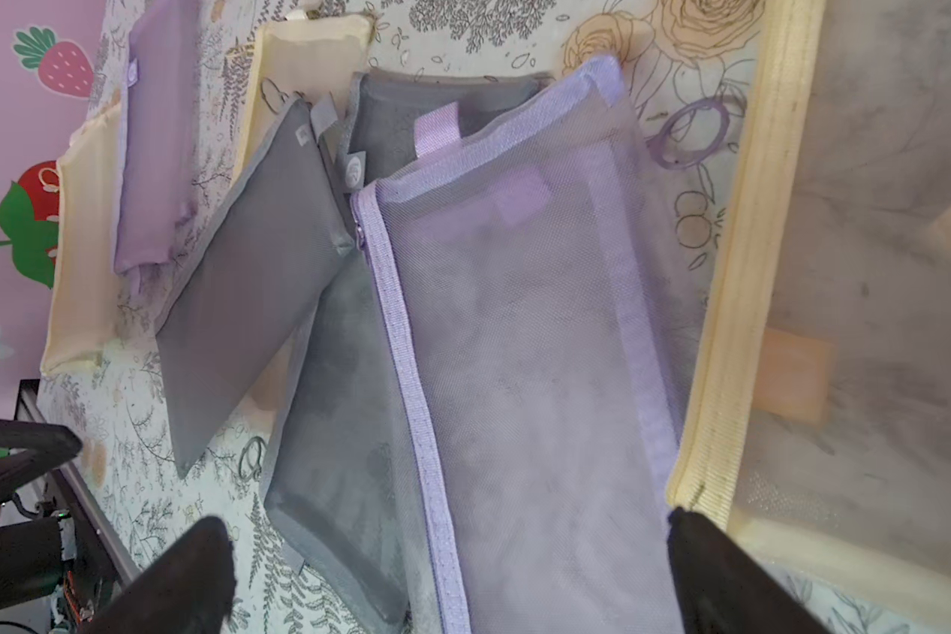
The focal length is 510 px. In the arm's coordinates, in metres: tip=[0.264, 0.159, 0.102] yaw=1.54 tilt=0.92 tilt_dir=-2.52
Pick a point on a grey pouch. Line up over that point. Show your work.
Grey pouch: at (278, 240)
Going straight down, the gripper lands at: (631, 478)
Gap right in the image: about -0.193 m
Gap up in the image: about 0.104 m
Image right, in the arm's axes = (cos(yaw), sin(yaw)) = (cos(1.54), sin(1.54)) = (0.031, 1.000)
Image up, in the arm's axes = (-sin(yaw), cos(yaw)) = (-1.000, 0.031)
Move = gap right * image right + gap up * image up = -0.193 * (0.031, 1.000) + 0.104 * (-1.000, 0.031) = (-0.110, -0.190) m
Goal = tip + move = (0.264, 0.159) + (-0.110, -0.190) = (0.154, -0.031) m
Length of the move = sqrt((-0.110)^2 + (-0.190)^2) = 0.220 m
Lined up before moving (within 0.02 m)? 0.220 >= 0.02, so no
